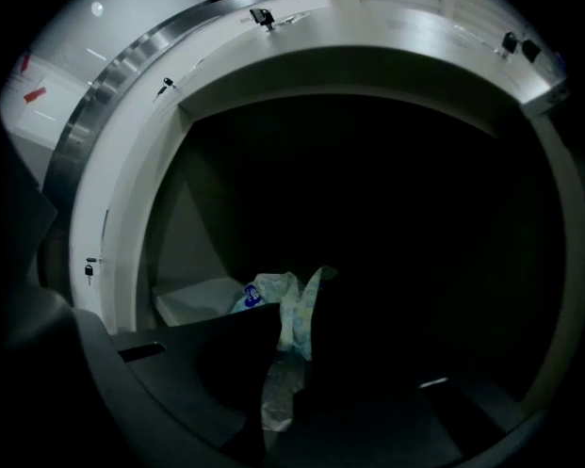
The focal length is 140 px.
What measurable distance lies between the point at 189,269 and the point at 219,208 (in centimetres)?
10.9

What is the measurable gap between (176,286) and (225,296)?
0.259 ft

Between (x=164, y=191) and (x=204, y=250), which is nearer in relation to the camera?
(x=164, y=191)

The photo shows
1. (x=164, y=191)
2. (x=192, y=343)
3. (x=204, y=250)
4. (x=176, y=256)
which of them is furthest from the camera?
(x=204, y=250)

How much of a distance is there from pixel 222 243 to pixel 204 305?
0.12 meters

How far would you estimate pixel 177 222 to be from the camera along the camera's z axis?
152 mm

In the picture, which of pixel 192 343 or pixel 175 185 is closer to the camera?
pixel 192 343

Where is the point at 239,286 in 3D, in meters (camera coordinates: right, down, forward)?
(-0.108, 0.108, 0.272)

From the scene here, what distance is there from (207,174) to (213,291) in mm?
182

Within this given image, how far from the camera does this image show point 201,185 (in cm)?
16.9

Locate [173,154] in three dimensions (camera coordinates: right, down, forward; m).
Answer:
(-0.117, -0.078, 0.105)

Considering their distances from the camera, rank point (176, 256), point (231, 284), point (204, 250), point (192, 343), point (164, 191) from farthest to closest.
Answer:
point (231, 284)
point (204, 250)
point (176, 256)
point (164, 191)
point (192, 343)

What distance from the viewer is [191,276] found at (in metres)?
0.20

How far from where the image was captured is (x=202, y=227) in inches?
7.69

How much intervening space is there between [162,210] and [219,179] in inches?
3.81

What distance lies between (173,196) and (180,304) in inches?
5.17

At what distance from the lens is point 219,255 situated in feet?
0.81

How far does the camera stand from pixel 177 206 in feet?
0.47

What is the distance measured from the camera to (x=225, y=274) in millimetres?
276

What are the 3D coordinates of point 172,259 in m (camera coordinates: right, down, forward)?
(-0.162, 0.034, 0.158)

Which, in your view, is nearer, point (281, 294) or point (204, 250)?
point (281, 294)

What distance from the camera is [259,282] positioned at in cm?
14.8

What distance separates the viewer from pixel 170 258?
0.506ft
